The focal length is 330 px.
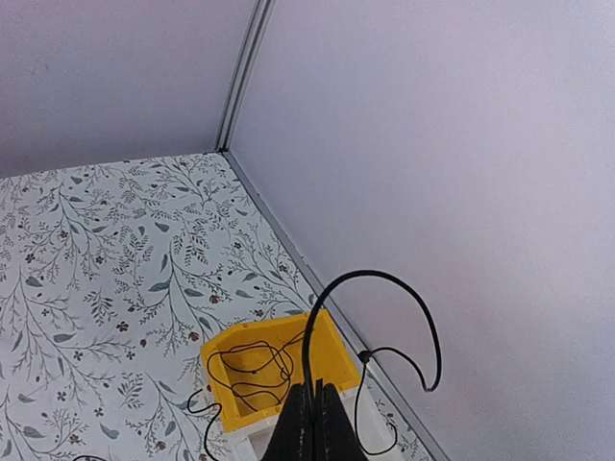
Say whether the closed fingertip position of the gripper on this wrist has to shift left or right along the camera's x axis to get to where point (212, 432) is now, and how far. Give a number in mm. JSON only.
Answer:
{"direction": "left", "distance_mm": 122}

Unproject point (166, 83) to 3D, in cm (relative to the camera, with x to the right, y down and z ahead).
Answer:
(-31.3, -32.0, 62.7)

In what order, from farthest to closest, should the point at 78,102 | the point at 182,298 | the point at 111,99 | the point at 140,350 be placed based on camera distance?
the point at 111,99
the point at 78,102
the point at 182,298
the point at 140,350

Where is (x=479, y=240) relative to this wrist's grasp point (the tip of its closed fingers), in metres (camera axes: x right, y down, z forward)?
(0.206, -0.037, 0.268)

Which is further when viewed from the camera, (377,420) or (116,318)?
(116,318)

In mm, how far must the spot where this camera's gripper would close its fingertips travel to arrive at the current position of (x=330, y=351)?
356

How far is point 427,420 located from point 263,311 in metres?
0.329

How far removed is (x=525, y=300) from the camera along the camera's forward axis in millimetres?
321

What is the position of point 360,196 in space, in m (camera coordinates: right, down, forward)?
(0.081, -0.050, 0.506)

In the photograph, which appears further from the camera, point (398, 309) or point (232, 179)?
point (232, 179)

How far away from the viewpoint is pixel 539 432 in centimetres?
30.1

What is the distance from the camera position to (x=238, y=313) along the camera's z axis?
48.9 cm

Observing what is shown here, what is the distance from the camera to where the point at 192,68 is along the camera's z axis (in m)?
0.636

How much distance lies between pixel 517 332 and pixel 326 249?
0.354 m

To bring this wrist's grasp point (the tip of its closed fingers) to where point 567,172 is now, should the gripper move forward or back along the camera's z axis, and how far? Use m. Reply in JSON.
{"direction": "forward", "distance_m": 0.171}

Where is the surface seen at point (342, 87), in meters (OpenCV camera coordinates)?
(0.054, -0.227, 0.494)

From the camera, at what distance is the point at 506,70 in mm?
293

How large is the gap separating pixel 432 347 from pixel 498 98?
348mm

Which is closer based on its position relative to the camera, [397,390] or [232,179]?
[397,390]

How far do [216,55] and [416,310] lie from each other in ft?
2.139

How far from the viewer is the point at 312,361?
449mm

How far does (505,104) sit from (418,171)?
0.149 meters

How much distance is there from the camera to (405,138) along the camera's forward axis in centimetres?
42.3

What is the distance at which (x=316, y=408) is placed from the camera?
0.082 metres

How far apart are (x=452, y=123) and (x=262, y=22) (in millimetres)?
492

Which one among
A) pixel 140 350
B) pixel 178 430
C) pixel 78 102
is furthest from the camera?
pixel 78 102

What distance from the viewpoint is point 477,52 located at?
315 mm
